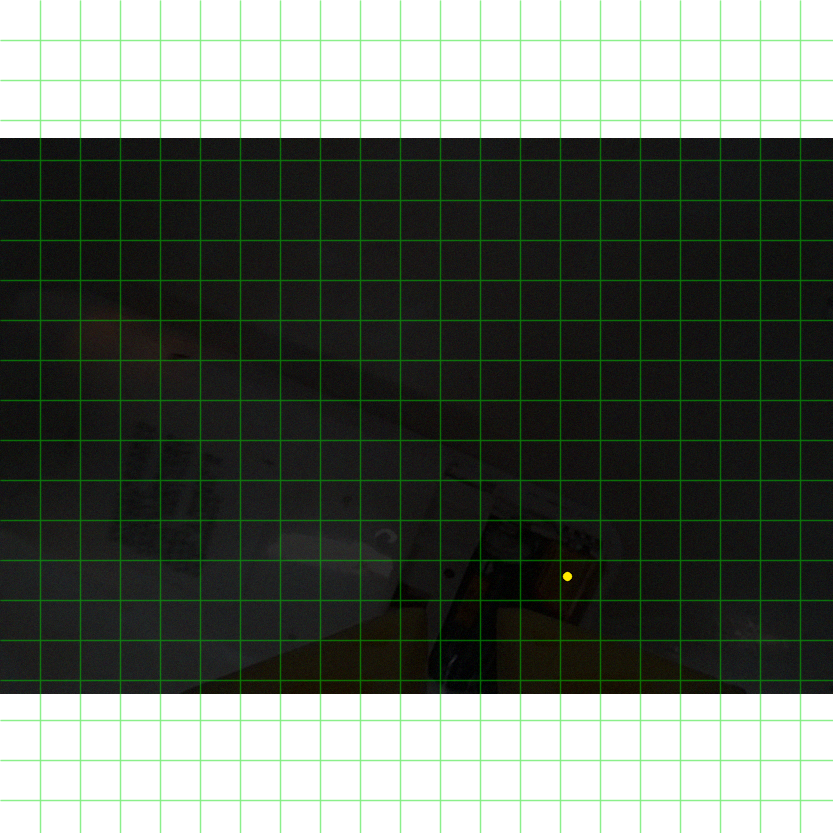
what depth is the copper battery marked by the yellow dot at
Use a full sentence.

The copper battery marked by the yellow dot sits 10.3 centimetres from the camera.

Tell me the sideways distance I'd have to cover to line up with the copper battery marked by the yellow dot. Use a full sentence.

In the left-right direction, the copper battery marked by the yellow dot is displaced from the claw by 1.8 centimetres to the right.

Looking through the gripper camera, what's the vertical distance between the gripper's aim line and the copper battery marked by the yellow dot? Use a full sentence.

The up/down offset of the copper battery marked by the yellow dot from the tool axis, in the gripper frame, is 0.2 centimetres up.

